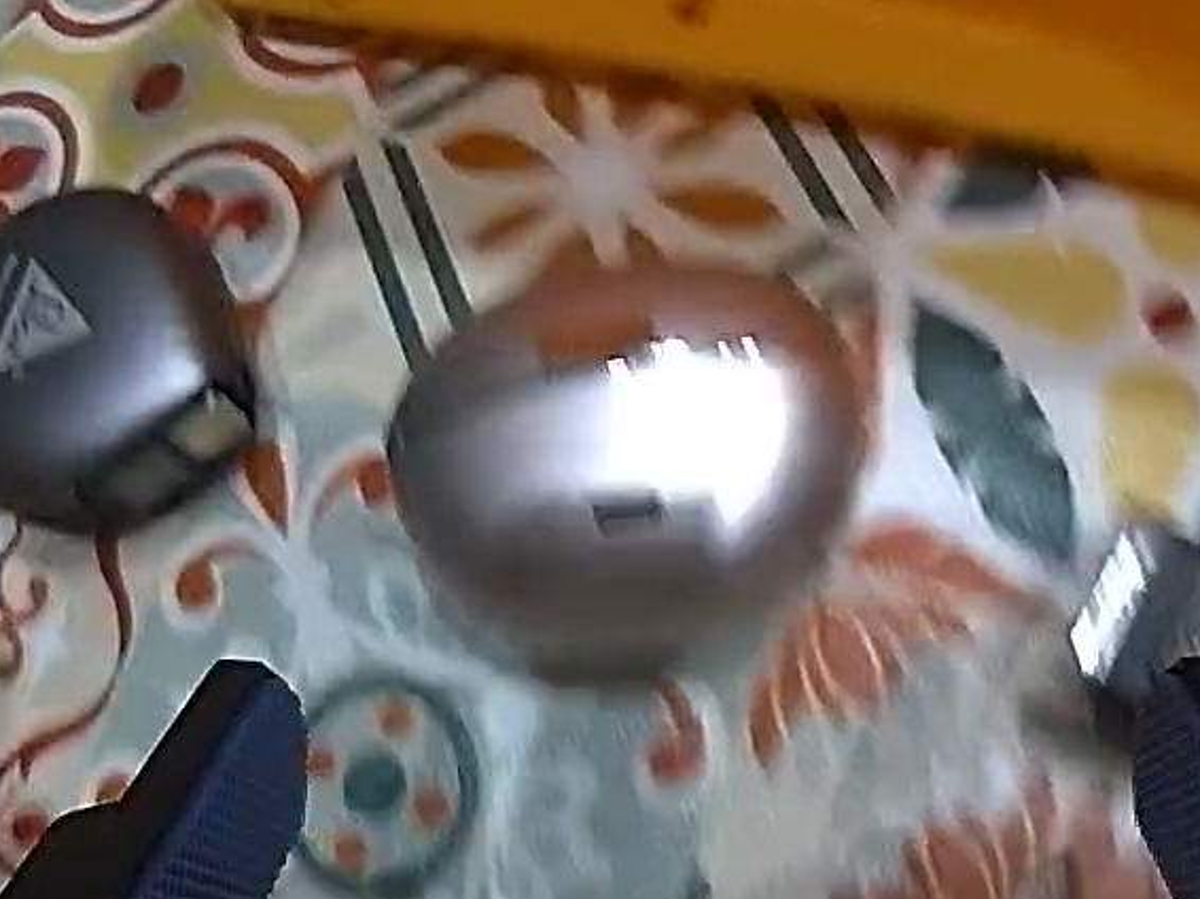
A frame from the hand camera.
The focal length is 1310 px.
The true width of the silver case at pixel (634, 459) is 62 millimetres.
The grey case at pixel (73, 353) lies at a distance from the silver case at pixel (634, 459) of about 86 millimetres.
